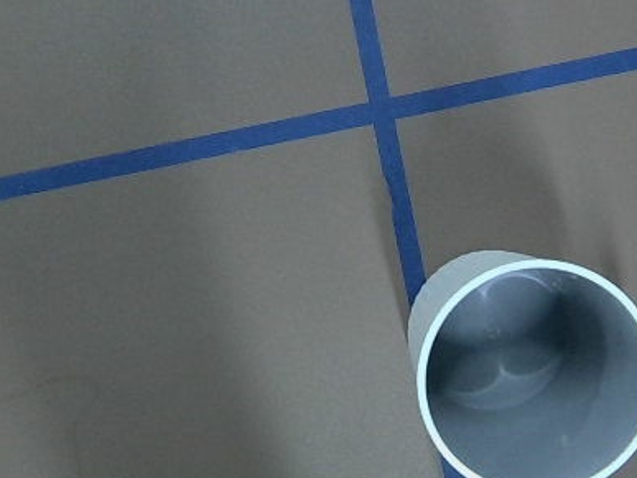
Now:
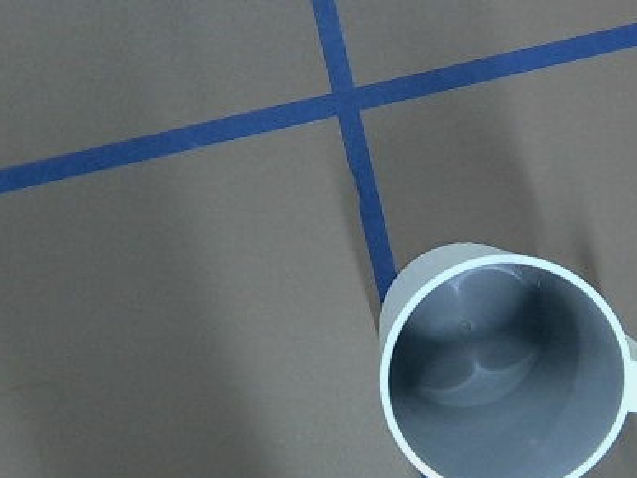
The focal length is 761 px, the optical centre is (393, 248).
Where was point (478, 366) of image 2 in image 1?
[503, 371]
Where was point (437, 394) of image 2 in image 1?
[462, 397]
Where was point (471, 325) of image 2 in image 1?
[497, 330]
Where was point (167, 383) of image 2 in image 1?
[200, 379]
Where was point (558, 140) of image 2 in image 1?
[586, 153]
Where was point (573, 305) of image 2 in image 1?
[600, 310]
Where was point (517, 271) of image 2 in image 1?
[543, 278]
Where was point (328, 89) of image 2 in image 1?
[364, 99]
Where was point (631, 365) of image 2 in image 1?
out of view
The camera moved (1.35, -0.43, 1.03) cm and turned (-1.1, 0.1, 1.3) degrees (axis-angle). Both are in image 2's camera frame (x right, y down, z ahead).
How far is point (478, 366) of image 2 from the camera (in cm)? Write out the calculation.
In image 1: (503, 371)
Lens distortion: small
With the camera's turn undone = (503, 371) rotated by (1.1, -0.1, -1.3) degrees = (504, 354)
Shift in x = 504 - 478 = 26 px
Pixels from centre = 504 - 393 = 111 px
Depth = (focal length × move right - pixels from centre × move ahead) / shift = (761 × 1.35 - 111 × 1.03) / 26 = (1027.35 - 114.33) / 26 = 913.02 / 26 = 35.1 cm
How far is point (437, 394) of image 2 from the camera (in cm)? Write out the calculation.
In image 1: (462, 397)
Lens distortion: small
With the camera's turn undone = (462, 397) rotated by (1.1, -0.1, -1.3) degrees = (464, 380)
Shift in x = 464 - 437 = 27 px
Pixels from centre = 464 - 393 = 71 px
Depth = (focal length × move right - pixels from centre × move ahead) / shift = (761 × 1.35 - 71 × 1.03) / 27 = (1027.35 - 73.13) / 27 = 954.22 / 27 = 35.3 cm
